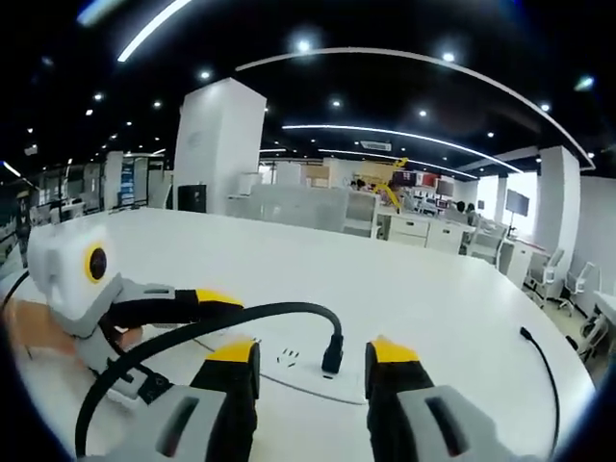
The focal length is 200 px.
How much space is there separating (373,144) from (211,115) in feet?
13.930

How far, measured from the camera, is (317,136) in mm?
4945

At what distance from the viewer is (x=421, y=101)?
2588 millimetres

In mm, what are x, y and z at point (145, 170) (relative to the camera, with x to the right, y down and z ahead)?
(-7107, -3205, 6190)

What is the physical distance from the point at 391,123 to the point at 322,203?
4.466 meters

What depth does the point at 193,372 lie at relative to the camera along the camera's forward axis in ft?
0.456

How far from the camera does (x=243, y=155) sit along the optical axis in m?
2.859

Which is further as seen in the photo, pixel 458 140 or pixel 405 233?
pixel 458 140

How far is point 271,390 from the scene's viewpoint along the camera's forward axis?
14.0cm

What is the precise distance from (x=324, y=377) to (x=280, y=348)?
57 mm

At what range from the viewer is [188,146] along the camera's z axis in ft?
8.046

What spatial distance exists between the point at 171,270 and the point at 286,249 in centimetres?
28.2

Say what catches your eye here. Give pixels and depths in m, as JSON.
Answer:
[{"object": "black USB plug", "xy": [332, 356], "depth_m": 0.155}, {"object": "white desk", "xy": [404, 289], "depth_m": 0.346}]

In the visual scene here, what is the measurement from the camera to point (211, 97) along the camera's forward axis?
2.145 metres

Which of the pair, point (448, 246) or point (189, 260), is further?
point (448, 246)

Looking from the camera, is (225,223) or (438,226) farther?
(438,226)

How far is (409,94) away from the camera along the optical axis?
2.496 m

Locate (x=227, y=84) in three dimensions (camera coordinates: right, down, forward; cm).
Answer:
(-117.7, -228.4, 203.1)
